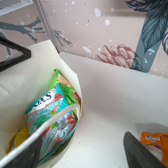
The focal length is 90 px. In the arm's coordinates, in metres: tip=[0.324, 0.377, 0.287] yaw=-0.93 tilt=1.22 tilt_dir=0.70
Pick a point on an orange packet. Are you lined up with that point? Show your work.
Orange packet: at (167, 146)
Spot straight below the gripper: (96, 162)
Offset right in the image ≈ 0.201 m
Offset up in the image ≈ 0.025 m
Image right, in the arm's axes = (cos(yaw), sin(yaw)) = (cos(-0.93), sin(-0.93)) = (0.598, -0.802)
Image up, in the arm's axes = (-sin(yaw), cos(yaw)) = (0.802, 0.598)
Move = offset right × image right + offset up × image up = 0.201 × (0.598, -0.802) + 0.025 × (0.802, 0.598) = (0.140, -0.146) m
New position = tip + move = (0.324, 0.377) + (0.140, -0.146) = (0.464, 0.231) m
Distance to move = √(0.140² + (-0.146)²) = 0.202 m
Lined up (within 0.02 m)? 0.202 ≥ 0.02, so no
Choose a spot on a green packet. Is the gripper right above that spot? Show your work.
Green packet: at (64, 84)
Spot straight below the gripper: (96, 162)
Offset right in the image ≈ -0.069 m
Offset up in the image ≈ 0.161 m
Image right, in the arm's axes = (cos(yaw), sin(yaw)) = (cos(-0.93), sin(-0.93)) = (0.598, -0.802)
Image up, in the arm's axes = (-sin(yaw), cos(yaw)) = (0.802, 0.598)
Move = offset right × image right + offset up × image up = -0.069 × (0.598, -0.802) + 0.161 × (0.802, 0.598) = (0.088, 0.152) m
New position = tip + move = (0.324, 0.377) + (0.088, 0.152) = (0.412, 0.529) m
Distance to move = √(0.088² + 0.152²) = 0.176 m
Lined up (within 0.02 m)? 0.176 ≥ 0.02, so no
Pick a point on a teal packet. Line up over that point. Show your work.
Teal packet: at (49, 110)
Spot straight below the gripper: (96, 162)
Offset right in the image ≈ -0.102 m
Offset up in the image ≈ 0.090 m
Image right, in the arm's axes = (cos(yaw), sin(yaw)) = (cos(-0.93), sin(-0.93)) = (0.598, -0.802)
Image up, in the arm's axes = (-sin(yaw), cos(yaw)) = (0.802, 0.598)
Move = offset right × image right + offset up × image up = -0.102 × (0.598, -0.802) + 0.090 × (0.802, 0.598) = (0.011, 0.136) m
New position = tip + move = (0.324, 0.377) + (0.011, 0.136) = (0.335, 0.513) m
Distance to move = √(0.011² + 0.136²) = 0.136 m
Lined up before moving (within 0.02 m)? 0.136 ≥ 0.02, so no
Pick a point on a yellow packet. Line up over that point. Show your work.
Yellow packet: at (18, 138)
Spot straight below the gripper: (96, 162)
Offset right in the image ≈ -0.175 m
Offset up in the image ≈ 0.037 m
Image right, in the arm's axes = (cos(yaw), sin(yaw)) = (cos(-0.93), sin(-0.93)) = (0.598, -0.802)
Image up, in the arm's axes = (-sin(yaw), cos(yaw)) = (0.802, 0.598)
Move = offset right × image right + offset up × image up = -0.175 × (0.598, -0.802) + 0.037 × (0.802, 0.598) = (-0.075, 0.162) m
New position = tip + move = (0.324, 0.377) + (-0.075, 0.162) = (0.249, 0.539) m
Distance to move = √((-0.075)² + 0.162²) = 0.179 m
Lined up before moving (within 0.02 m)? 0.179 ≥ 0.02, so no
